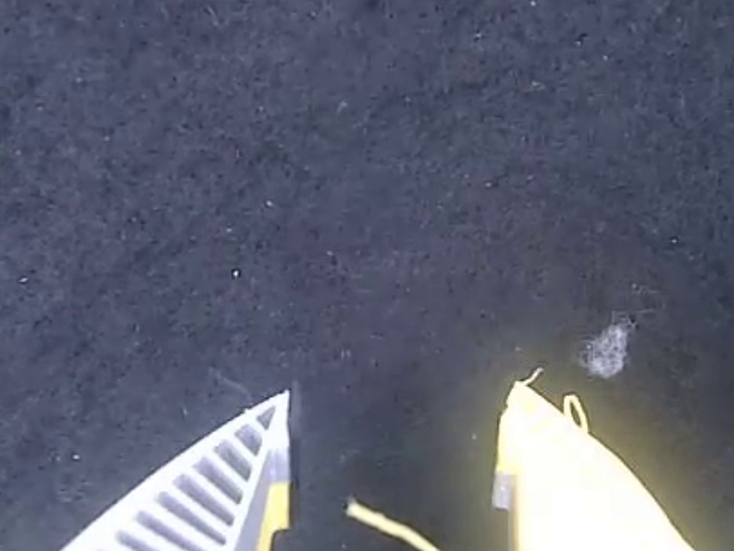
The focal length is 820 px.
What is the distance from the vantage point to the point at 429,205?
0.532ft

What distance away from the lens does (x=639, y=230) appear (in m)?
0.169

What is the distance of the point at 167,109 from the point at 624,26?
93mm

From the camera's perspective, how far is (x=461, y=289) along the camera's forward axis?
163mm

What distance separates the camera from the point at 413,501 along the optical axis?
0.161 metres

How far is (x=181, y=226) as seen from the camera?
0.155m

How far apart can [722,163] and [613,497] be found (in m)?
0.098

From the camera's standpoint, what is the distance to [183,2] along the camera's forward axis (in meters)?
0.156

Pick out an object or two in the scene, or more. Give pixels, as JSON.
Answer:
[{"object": "thin yellow thread", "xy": [423, 550]}]

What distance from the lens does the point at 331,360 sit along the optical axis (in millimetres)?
158

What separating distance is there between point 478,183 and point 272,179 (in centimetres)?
4.1

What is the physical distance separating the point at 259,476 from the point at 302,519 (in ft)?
0.156

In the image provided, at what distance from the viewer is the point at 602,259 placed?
0.550 ft

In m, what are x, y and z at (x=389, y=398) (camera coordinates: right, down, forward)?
(0.004, 0.024, 0.160)

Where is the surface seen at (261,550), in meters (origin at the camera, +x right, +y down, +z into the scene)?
(-0.014, 0.037, 0.110)
